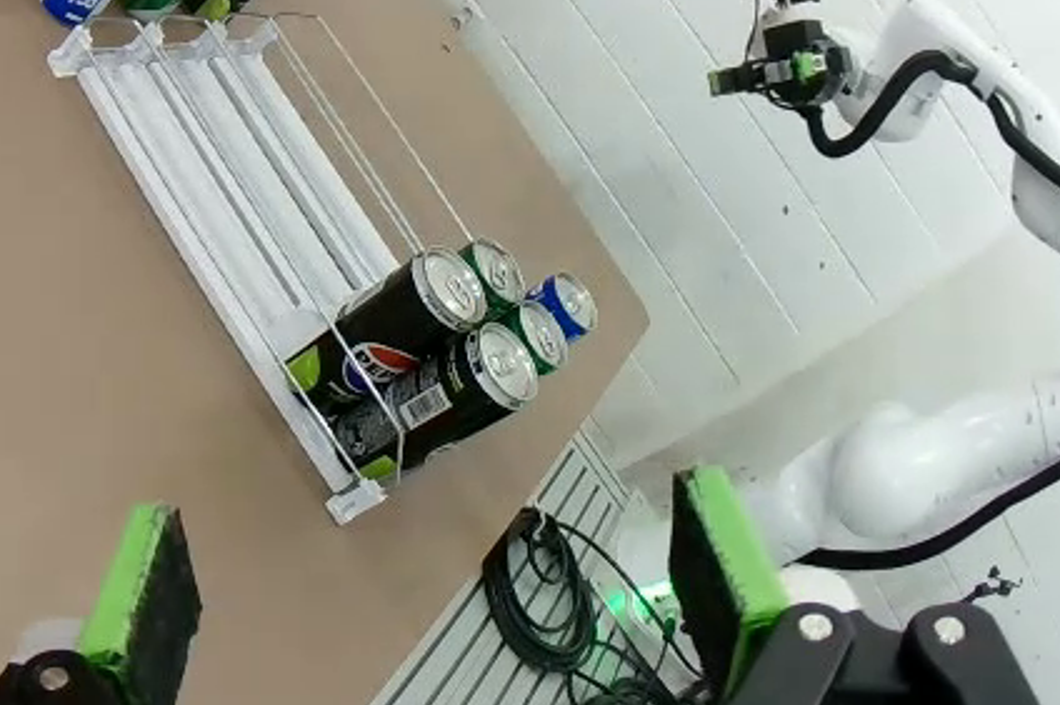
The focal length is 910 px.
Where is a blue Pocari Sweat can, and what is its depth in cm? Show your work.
Pixel: (568, 301)
Edges: (545, 281), (590, 328)
Apparent span = √((590 − 545)² + (328 − 281)²) = 65 px
Physical span ≈ 4.9 cm
Depth = focal length × physical span / apparent span = 910 × 4.9 / 65 = 68.6 cm
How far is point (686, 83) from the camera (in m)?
2.056
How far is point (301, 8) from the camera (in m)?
0.904
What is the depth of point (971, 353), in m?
1.862
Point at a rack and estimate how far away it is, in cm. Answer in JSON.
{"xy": [256, 208], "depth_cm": 67.0}
